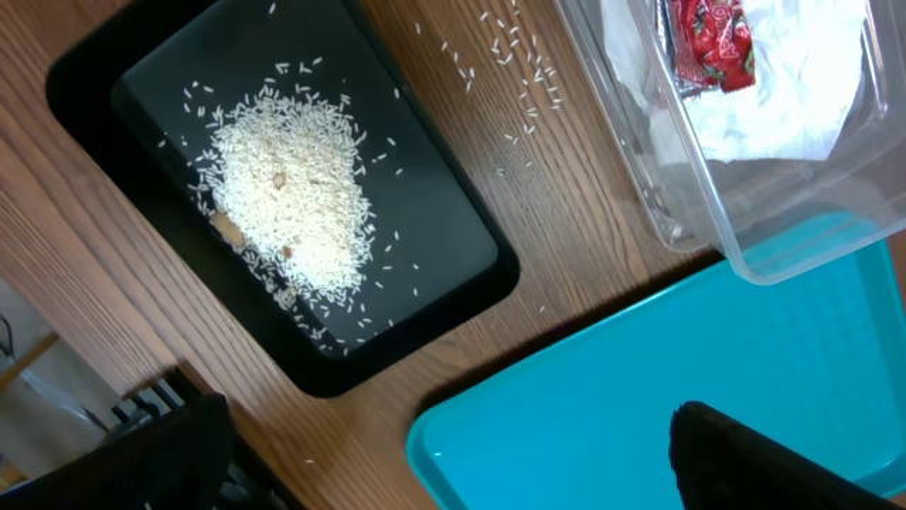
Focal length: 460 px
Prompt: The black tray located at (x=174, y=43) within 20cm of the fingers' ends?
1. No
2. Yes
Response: 1. No

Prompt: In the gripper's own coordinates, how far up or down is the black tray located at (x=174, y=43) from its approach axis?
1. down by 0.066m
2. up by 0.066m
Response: 2. up by 0.066m

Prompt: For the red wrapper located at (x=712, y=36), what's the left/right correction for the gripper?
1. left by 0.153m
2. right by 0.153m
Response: 2. right by 0.153m

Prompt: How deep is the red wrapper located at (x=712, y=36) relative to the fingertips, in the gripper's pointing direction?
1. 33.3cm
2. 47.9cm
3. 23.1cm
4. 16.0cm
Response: 3. 23.1cm

